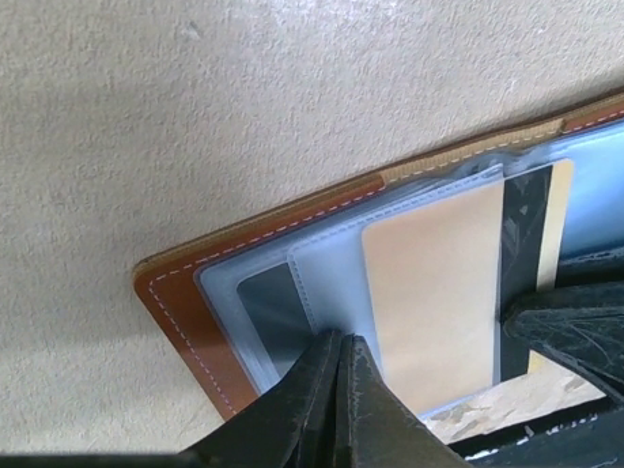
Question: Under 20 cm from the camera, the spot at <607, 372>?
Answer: Yes.

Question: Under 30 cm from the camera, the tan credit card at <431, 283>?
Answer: Yes.

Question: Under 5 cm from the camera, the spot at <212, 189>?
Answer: No.

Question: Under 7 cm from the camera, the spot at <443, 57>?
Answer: No.

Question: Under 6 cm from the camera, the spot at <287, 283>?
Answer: No.

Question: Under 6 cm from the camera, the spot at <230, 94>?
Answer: No.

